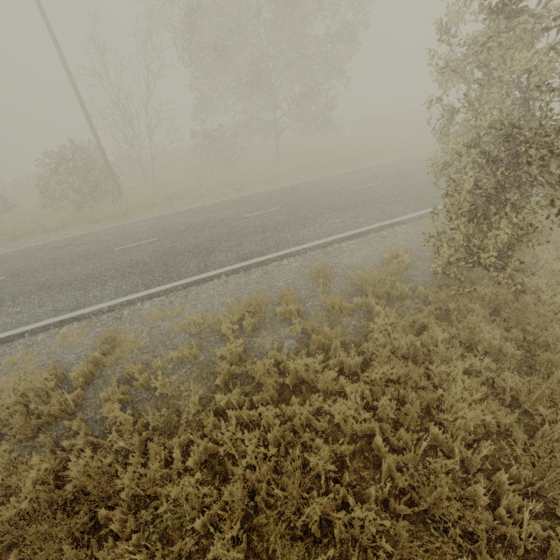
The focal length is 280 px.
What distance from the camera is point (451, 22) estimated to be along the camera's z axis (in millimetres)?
6641

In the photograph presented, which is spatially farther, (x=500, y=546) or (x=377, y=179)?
(x=377, y=179)

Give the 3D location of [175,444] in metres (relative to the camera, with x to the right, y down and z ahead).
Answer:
(-1.58, 2.47, 4.22)

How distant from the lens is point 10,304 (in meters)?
7.95

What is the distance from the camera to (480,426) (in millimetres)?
3633

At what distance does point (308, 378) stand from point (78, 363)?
15.9ft

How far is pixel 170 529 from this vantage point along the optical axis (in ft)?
11.4

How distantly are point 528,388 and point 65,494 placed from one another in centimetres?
692

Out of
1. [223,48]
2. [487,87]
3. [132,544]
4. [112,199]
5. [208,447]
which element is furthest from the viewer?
[112,199]

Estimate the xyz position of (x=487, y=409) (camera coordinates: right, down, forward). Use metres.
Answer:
(2.85, 1.77, 3.84)

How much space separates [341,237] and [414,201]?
375 cm

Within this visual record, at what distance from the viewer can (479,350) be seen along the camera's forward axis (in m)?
4.79

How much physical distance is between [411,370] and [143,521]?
13.7 ft

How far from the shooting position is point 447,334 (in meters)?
5.11

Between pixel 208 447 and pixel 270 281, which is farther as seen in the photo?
pixel 270 281

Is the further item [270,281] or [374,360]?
[270,281]

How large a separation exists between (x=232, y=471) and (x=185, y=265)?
20.0 feet

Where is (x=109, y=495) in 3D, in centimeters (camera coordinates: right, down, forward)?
(-227, 288, 374)

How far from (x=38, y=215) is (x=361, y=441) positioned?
19833 mm

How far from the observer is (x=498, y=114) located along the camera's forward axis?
19.7 ft

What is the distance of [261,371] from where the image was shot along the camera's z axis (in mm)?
4598

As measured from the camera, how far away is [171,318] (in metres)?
6.67

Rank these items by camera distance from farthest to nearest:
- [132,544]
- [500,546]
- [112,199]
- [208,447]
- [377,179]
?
[112,199] → [377,179] → [208,447] → [132,544] → [500,546]
